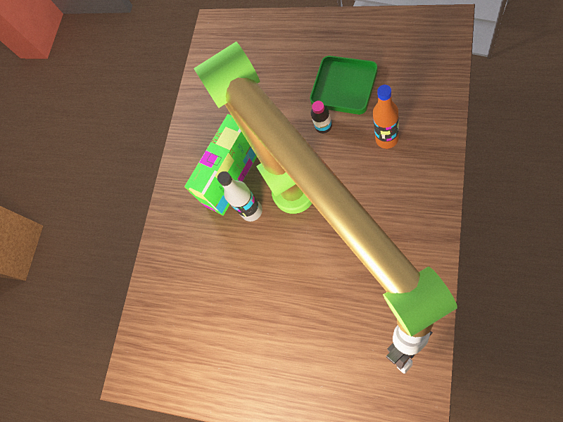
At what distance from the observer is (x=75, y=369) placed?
2.203 m

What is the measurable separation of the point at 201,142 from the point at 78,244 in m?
1.256

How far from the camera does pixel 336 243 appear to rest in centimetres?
126.9

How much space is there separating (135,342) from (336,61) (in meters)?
0.943

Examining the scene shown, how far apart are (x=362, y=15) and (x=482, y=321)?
1197 millimetres

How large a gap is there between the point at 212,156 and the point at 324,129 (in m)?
0.316

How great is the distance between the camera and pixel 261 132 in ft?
2.967

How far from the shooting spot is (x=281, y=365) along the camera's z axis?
120.1cm

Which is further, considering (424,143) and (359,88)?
(359,88)

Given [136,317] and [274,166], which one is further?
[136,317]

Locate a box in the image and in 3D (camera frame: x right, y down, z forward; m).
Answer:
(217, 160), at (-0.157, -0.126, 1.249)

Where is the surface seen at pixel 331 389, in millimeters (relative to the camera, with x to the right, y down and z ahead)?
(115, 410, 1158)

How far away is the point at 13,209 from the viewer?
8.395 ft

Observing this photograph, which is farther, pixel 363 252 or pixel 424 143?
pixel 424 143

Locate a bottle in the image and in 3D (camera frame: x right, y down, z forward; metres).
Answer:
(240,197), at (-0.098, -0.033, 1.201)

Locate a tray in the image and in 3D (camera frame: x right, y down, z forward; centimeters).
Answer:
(344, 84), at (17.6, -35.5, 141.2)

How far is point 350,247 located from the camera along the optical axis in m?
0.887

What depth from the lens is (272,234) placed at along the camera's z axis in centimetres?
131.5

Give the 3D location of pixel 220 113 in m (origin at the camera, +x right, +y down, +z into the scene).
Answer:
(-0.177, -0.284, 1.474)

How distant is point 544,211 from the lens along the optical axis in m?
1.990
